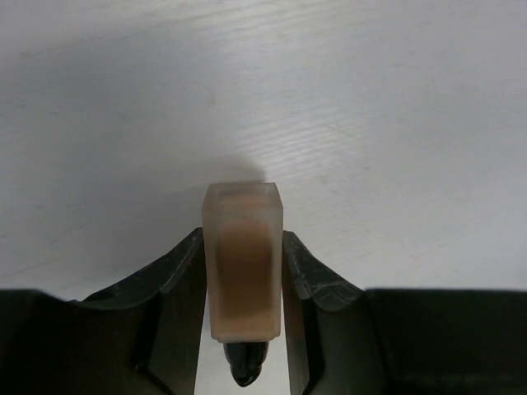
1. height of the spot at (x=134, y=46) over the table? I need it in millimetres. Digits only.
0
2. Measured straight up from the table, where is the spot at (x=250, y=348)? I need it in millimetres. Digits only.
36
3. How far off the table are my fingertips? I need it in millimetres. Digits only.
19
